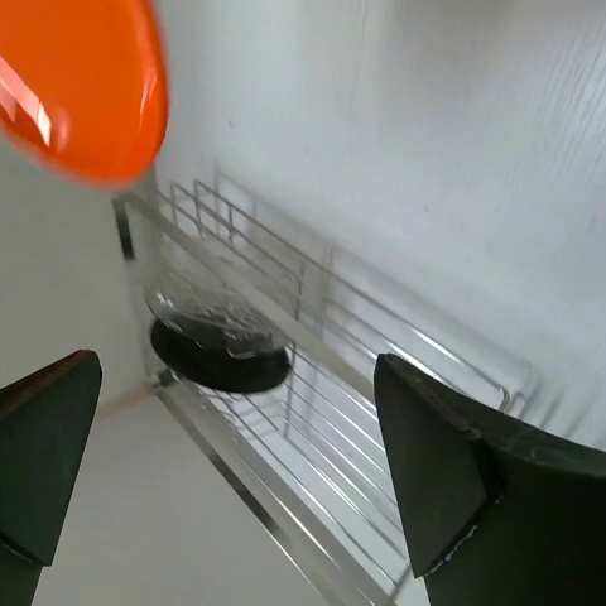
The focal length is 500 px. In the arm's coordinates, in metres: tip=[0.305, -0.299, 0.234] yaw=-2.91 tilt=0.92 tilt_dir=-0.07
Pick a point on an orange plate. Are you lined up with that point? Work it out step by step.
Orange plate: pixel (66, 75)
Going straight down, the gripper lands at: (572, 184)
Offset right in the picture ≈ -0.125 m
Offset up in the picture ≈ 0.060 m
Picture right, in the arm's axes = (cos(yaw), sin(yaw)) = (cos(-2.91), sin(-2.91)) = (-0.973, -0.230)
Picture up, in the arm's axes = (-sin(yaw), cos(yaw)) = (0.230, -0.973)
Move = offset right × picture right + offset up × picture up = -0.125 × (-0.973, -0.230) + 0.060 × (0.230, -0.973) = (0.135, -0.030) m
Target = tip + move = (0.305, -0.299) + (0.135, -0.030) = (0.440, -0.329) m
Distance to move = √(0.135² + (-0.030)²) = 0.138 m
Lined up (within 0.02 m)? 0.138 ≥ 0.02, so no
